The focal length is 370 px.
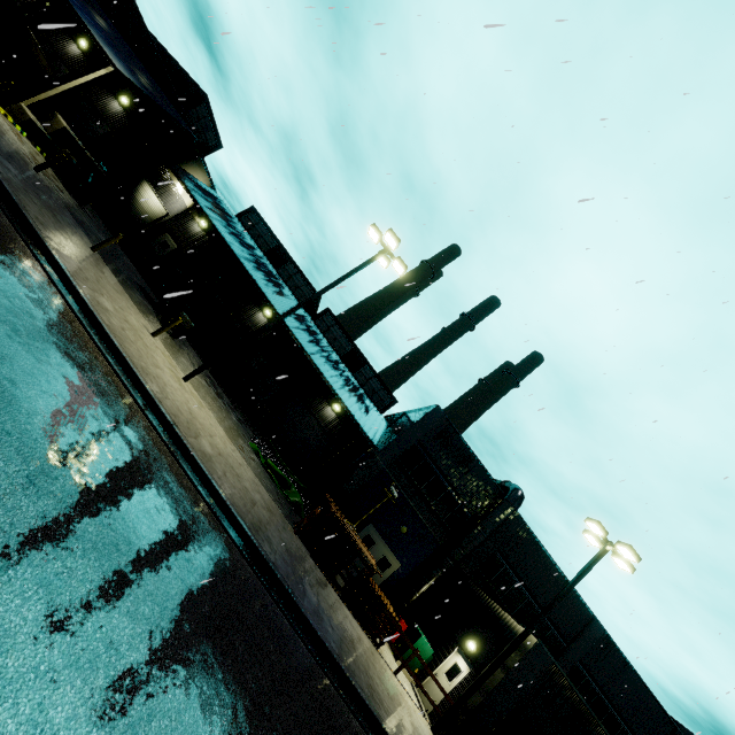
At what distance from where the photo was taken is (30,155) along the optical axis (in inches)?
631

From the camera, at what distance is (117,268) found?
17422 mm

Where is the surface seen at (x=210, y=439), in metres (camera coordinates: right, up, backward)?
(-4.98, -2.28, -11.67)

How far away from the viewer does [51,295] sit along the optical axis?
328 inches

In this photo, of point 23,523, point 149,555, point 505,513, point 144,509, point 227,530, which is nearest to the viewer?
point 23,523

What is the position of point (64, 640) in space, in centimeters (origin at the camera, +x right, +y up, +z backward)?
(-277, -250, -337)

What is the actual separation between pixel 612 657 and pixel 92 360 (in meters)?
31.0

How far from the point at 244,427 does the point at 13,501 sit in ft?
56.6

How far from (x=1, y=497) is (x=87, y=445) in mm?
2127

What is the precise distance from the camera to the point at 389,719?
9.58 metres

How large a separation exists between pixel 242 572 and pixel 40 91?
33.5 m

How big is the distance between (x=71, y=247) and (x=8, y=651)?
40.6 ft

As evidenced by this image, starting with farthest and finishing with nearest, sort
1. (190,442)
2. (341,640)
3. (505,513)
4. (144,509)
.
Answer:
(505,513), (341,640), (190,442), (144,509)

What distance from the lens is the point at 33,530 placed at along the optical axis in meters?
3.84

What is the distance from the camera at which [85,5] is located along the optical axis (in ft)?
72.0

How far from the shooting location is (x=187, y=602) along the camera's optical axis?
5449mm

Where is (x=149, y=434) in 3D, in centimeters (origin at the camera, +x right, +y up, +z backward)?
(-489, -151, -826)

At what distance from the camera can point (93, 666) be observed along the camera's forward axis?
3455 mm

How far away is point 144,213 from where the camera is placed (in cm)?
2823

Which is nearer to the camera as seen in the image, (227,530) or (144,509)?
(144,509)

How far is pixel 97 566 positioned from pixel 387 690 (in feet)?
35.8

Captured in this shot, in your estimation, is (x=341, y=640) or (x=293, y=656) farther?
(x=341, y=640)

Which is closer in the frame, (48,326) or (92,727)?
(92,727)
